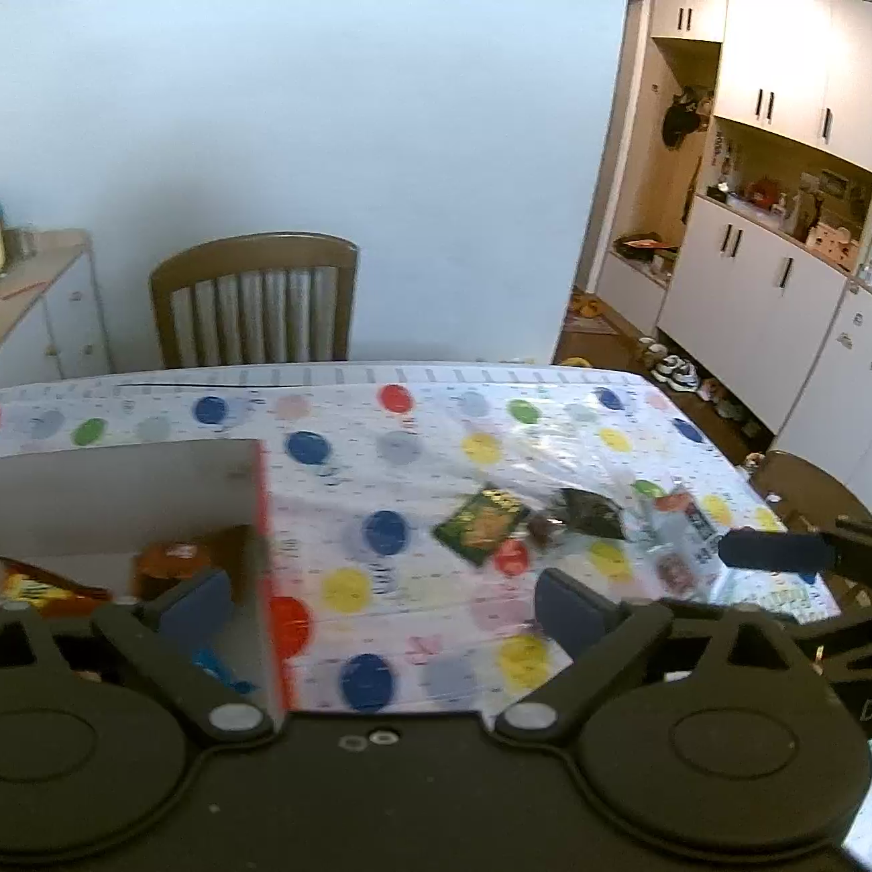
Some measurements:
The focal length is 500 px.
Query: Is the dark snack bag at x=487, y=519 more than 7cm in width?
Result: No
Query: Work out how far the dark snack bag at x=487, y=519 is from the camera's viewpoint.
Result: 42.8cm, roughly.
